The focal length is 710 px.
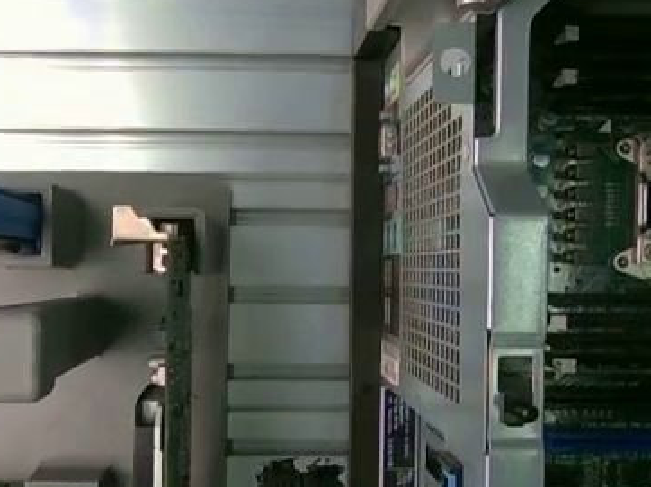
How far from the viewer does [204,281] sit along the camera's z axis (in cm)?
35.5

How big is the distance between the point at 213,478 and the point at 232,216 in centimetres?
13.6

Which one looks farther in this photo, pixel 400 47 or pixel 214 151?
pixel 214 151

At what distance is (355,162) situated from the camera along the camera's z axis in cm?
35.3

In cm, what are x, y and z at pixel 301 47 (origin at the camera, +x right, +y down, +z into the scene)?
(-1.3, -10.0, 36.7)

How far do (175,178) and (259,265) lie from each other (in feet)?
0.202

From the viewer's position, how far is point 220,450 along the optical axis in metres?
0.356

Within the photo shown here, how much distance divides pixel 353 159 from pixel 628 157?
0.445 feet

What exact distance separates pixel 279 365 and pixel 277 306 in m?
0.031

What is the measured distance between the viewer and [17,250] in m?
0.311

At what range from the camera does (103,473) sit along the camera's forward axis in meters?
0.337

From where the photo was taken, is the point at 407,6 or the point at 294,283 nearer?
the point at 407,6

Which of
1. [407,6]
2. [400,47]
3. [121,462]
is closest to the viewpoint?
[407,6]

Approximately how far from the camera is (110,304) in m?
0.350

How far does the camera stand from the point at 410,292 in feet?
0.971

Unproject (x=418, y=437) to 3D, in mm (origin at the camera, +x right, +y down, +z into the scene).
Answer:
(46, 97, 353)

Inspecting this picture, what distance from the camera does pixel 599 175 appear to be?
1.188 feet

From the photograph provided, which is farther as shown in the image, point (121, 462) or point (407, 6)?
point (121, 462)

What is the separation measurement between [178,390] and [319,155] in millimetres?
143

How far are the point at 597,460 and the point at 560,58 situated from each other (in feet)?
0.653

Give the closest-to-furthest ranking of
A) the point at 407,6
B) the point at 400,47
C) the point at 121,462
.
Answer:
the point at 407,6 → the point at 400,47 → the point at 121,462

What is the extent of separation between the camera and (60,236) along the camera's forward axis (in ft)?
1.051

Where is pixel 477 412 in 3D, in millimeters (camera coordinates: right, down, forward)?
(44, 50, 209)
